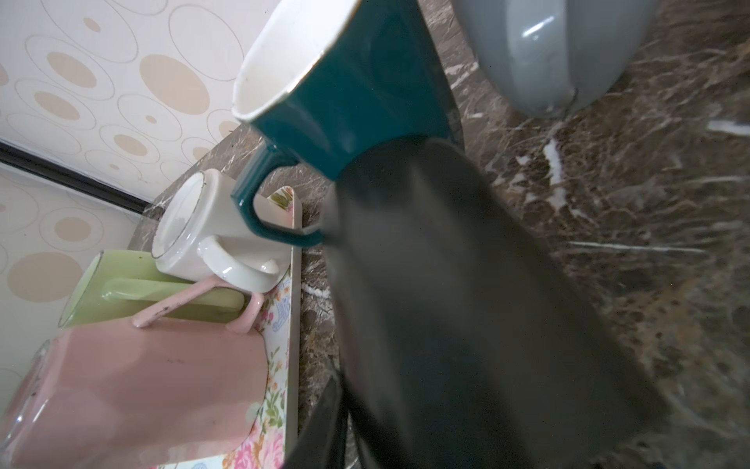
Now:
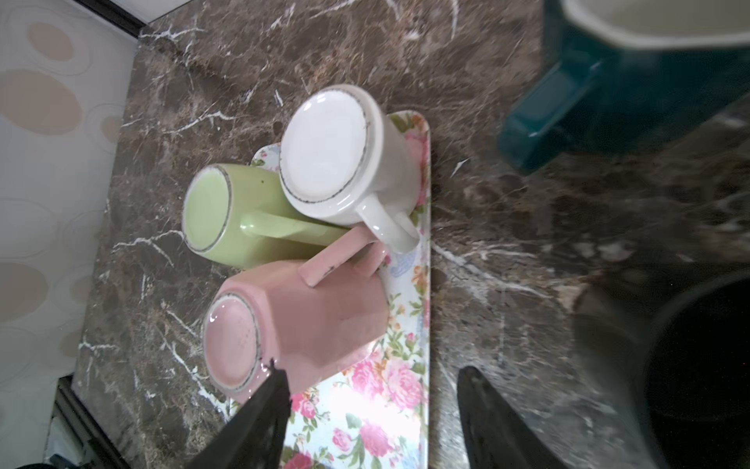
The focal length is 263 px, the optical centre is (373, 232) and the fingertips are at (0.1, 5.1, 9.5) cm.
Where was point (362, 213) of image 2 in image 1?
[202, 256]
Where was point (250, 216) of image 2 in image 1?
[112, 283]
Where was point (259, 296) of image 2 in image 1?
[64, 336]
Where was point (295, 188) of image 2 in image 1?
[156, 251]
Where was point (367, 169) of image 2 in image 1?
[201, 215]
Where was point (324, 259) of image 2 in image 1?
[162, 303]
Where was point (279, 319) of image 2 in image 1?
[71, 354]
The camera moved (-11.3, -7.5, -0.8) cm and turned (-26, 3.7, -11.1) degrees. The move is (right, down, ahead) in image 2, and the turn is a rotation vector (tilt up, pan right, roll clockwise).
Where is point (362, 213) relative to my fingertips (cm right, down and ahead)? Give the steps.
Match in image 1: (202, 256)
Lens distortion: small
With the camera's turn undone = (202, 256) rotated by (26, -3.7, 11.1) degrees = (169, 89)
Shift in x = 169 - 362 = -193 px
Pixels from centre = 169 - 373 = -204 px
Depth = (focal length * move right - pixels from centre * move ahead) / shift = (263 * (-11.3) - (-204) * (-0.8)) / (-193) = (-2971.9 - 163.2) / (-193) = -3135.1 / (-193) = 16.2 cm
Right of the camera = (x - centre x) * depth / focal length = (362 - 373) * 16.2 / 263 = -0.7 cm
Down from the camera = (y - centre y) * depth / focal length = (213 - 232) * 16.2 / 263 = -1.2 cm
From the fingertips = (right, down, depth) - fingertips = (-0.7, -1.2, 16.2) - (0.1, 5.1, 9.5) = (-0.8, -6.3, 6.7) cm
Is that point where the fingertips would close? no
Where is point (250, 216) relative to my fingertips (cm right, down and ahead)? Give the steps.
Match in image 1: (112, 283)
Lens distortion: small
With the camera's turn undone = (112, 283) rotated by (26, -3.7, 11.1) degrees = (64, 100)
Shift in x = 64 - 250 = -186 px
Pixels from centre = 64 - 373 = -309 px
Depth = (focal length * move right - pixels from centre * move ahead) / shift = (263 * (-11.3) - (-309) * (-0.8)) / (-186) = (-2971.9 - 247.2) / (-186) = -3219.1 / (-186) = 17.3 cm
Right of the camera = (x - centre x) * depth / focal length = (250 - 373) * 17.3 / 263 = -8.1 cm
Down from the camera = (y - centre y) * depth / focal length = (216 - 232) * 17.3 / 263 = -1.1 cm
From the fingertips = (right, down, depth) - fingertips = (-8.1, -1.1, 17.3) - (0.1, 5.1, 9.5) = (-8.2, -6.2, 7.8) cm
Is that point where the fingertips would close? no
